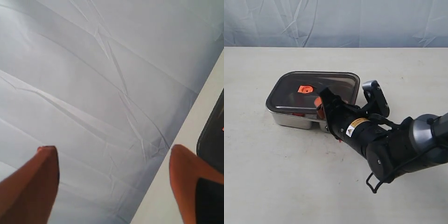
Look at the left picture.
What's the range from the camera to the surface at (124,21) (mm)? 777
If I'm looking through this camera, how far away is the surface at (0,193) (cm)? 7.6
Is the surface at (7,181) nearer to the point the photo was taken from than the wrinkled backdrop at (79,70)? Yep
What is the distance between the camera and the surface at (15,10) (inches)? 26.3
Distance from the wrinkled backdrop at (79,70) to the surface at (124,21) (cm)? 23.3
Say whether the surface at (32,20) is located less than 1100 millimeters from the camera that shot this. Yep
